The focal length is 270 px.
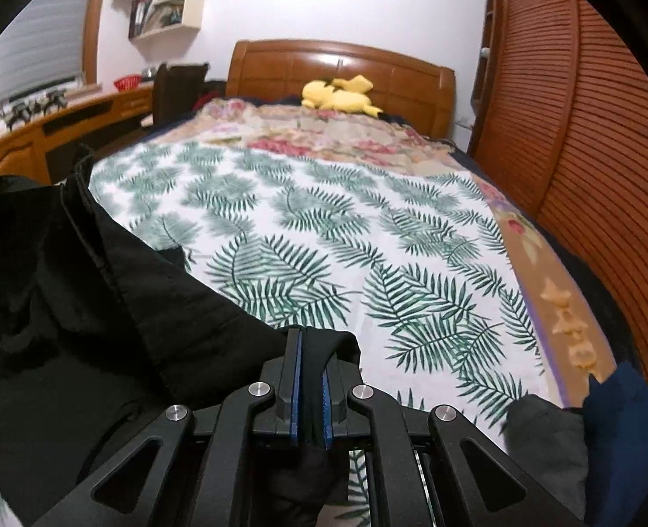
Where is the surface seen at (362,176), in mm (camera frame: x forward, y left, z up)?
(654, -98, 220)

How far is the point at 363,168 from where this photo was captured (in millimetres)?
707

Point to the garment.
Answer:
(75, 305)

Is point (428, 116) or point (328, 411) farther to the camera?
point (428, 116)

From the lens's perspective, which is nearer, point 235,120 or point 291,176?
point 291,176

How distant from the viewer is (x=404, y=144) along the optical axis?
1122 mm

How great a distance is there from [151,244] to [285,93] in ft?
4.904

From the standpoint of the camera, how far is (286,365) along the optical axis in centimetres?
8.7

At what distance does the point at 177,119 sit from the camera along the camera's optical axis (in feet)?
3.496

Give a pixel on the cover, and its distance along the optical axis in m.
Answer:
[338,221], 0.462 m

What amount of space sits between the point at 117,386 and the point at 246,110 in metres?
1.474

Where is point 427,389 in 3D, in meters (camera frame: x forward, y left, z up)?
(0.230, -0.103, -0.122)

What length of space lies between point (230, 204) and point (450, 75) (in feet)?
5.564

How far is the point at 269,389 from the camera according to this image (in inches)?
2.91

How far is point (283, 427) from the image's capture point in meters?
0.063

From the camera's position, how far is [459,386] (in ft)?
0.758

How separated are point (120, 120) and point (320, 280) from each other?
1.652m

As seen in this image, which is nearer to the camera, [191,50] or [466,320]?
[466,320]

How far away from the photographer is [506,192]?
888mm
